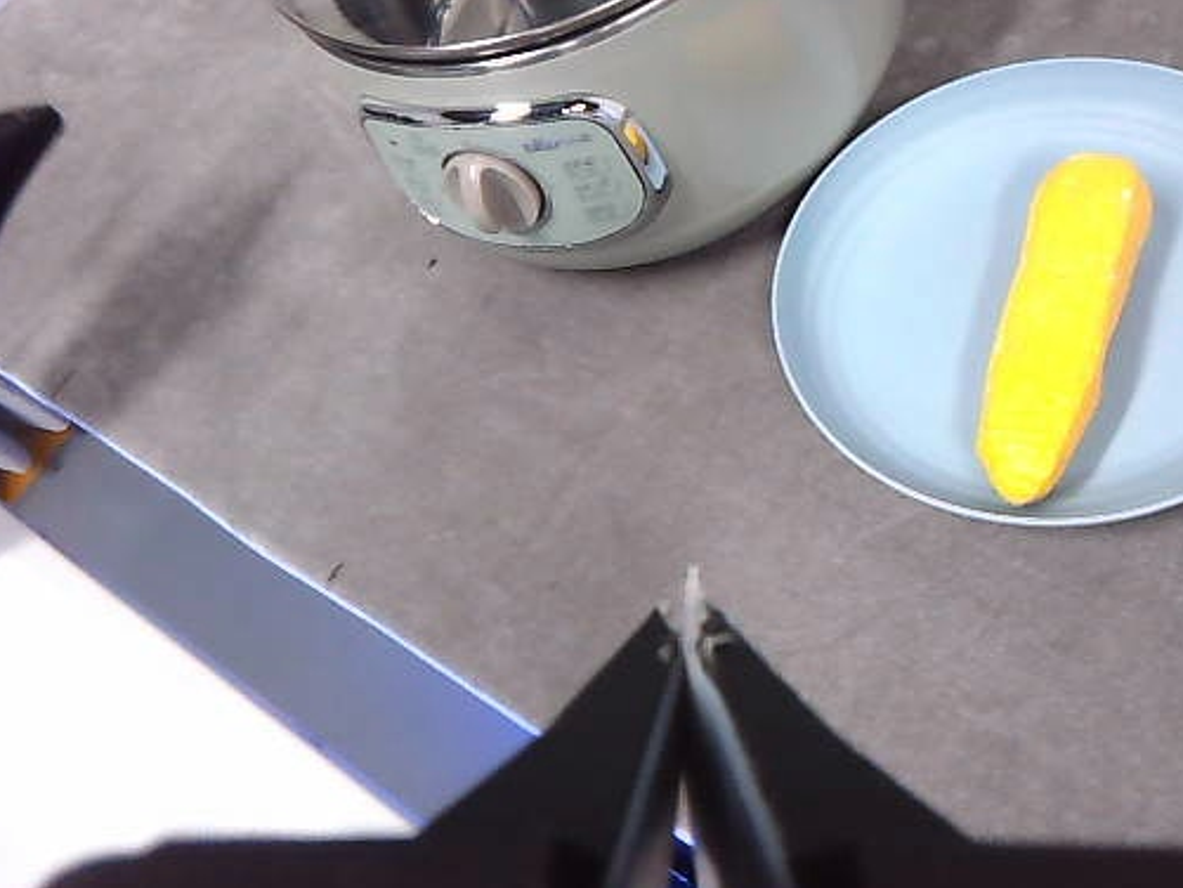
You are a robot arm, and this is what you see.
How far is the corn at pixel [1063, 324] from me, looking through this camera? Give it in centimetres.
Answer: It's about 35.9 centimetres away.
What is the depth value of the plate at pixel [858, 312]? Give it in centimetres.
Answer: It's roughly 42.2 centimetres from the lens.
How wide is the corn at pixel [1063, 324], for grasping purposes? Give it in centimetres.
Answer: Somewhere near 3.6 centimetres.
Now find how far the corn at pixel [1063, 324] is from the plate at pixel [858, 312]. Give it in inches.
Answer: roughly 3.4 inches
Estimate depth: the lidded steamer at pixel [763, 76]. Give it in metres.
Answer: Close to 0.384 metres.
